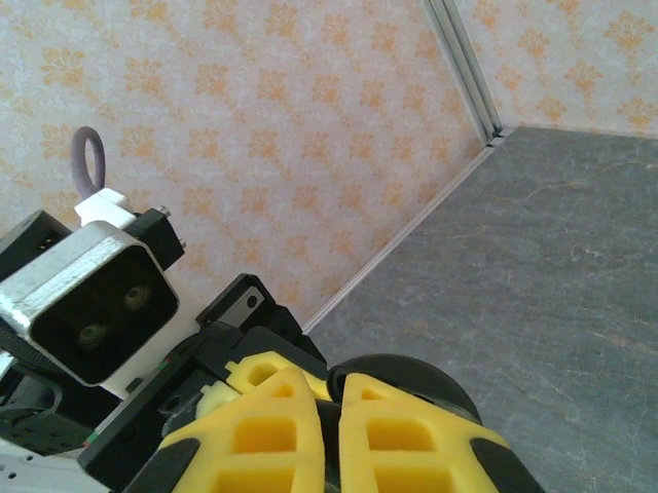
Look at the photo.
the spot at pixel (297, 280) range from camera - 30.9 inches
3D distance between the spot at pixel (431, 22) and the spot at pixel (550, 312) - 21.6 inches
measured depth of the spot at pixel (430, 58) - 29.6 inches
